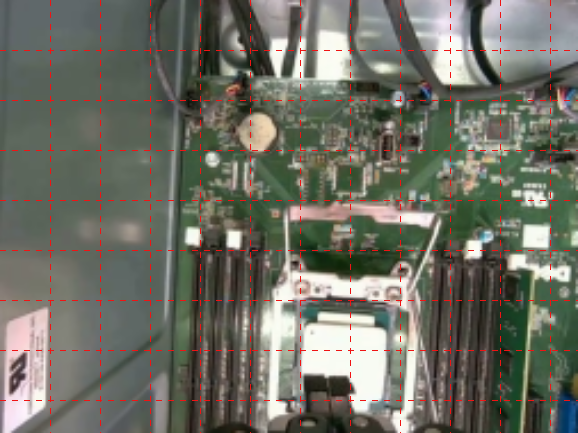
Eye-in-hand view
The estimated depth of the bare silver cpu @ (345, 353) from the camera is 20.6cm.
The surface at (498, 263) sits 19.5cm from the camera.
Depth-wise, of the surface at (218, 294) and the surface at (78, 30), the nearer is the surface at (78, 30).
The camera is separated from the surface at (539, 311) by 20.7cm.
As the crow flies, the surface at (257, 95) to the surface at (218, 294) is 10.6cm.
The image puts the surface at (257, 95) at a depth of 21.6cm.
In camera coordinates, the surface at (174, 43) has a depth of 20.5cm.
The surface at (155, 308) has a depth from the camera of 20.2cm.
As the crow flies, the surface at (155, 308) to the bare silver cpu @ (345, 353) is 9.6cm.
